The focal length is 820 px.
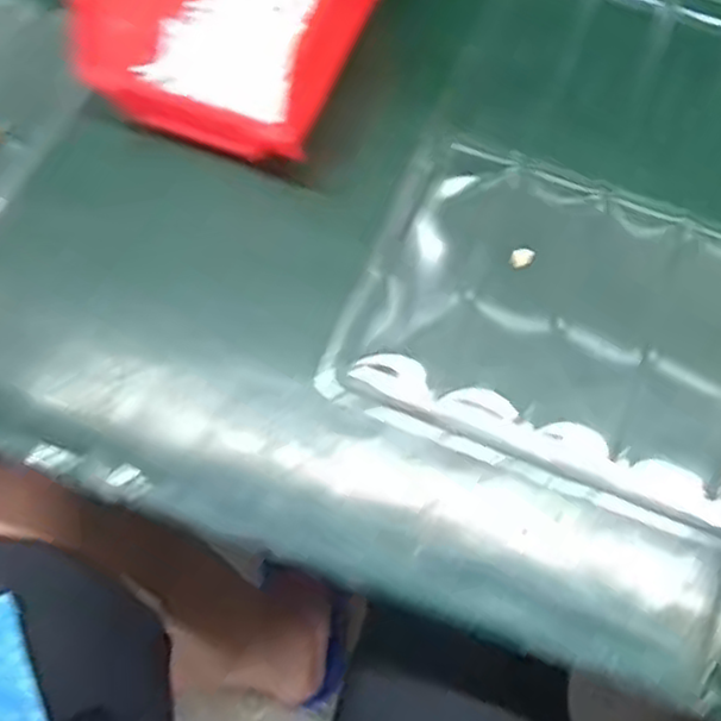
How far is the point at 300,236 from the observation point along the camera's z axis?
385mm

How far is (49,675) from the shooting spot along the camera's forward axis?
64.4 cm

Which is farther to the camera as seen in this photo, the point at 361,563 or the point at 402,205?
the point at 402,205

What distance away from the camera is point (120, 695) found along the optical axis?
0.67m

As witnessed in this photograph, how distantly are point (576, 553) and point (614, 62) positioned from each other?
0.24 meters

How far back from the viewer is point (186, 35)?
413 millimetres

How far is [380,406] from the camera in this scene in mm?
359

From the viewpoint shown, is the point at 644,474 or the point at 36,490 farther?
the point at 36,490

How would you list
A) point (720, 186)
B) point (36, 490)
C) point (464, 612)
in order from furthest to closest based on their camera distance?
point (36, 490)
point (720, 186)
point (464, 612)

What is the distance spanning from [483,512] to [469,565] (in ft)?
0.07

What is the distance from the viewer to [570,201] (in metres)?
0.38

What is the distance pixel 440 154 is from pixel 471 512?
0.544ft

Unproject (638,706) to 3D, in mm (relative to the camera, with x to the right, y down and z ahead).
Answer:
(315, 377, 948)

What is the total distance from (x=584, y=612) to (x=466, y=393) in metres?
0.10

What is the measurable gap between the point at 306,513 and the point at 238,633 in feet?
1.34

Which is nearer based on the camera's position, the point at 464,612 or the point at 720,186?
the point at 464,612

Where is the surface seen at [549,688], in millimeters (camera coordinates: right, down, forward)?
(120, 197, 532)

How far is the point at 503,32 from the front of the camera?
405 millimetres

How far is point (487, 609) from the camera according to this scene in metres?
0.34

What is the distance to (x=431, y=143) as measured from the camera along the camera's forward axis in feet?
1.28

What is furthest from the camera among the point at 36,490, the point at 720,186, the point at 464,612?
the point at 36,490

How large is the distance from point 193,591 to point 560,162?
1.491 feet

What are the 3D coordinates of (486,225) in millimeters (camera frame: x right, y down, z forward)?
(60, -64, 378)
